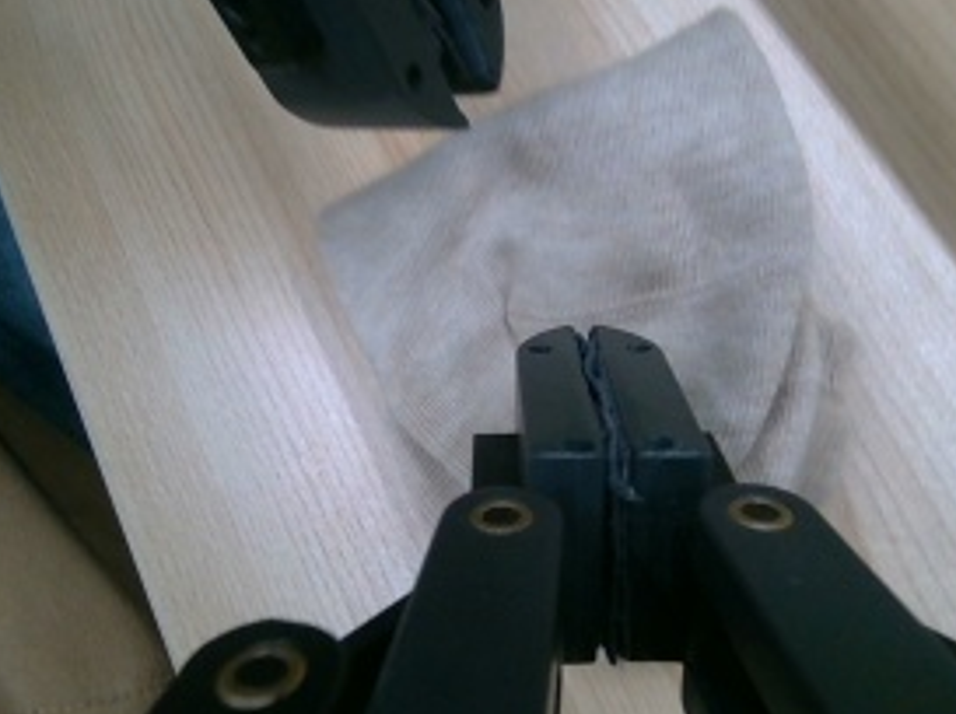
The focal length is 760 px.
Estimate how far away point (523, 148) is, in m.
0.159
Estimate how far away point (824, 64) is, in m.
0.157
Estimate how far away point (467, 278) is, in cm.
15.6
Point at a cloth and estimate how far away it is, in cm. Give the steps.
Position in the image: (614, 208)
Edges: (388, 408), (809, 225)
Apparent size = √((809 - 388)² + (408 - 225)²) = 459 px
True size ≈ 9.0 cm
Distance from the camera = focal length · true size / apparent size = 760 · 9.0 / 459 = 14.9 cm
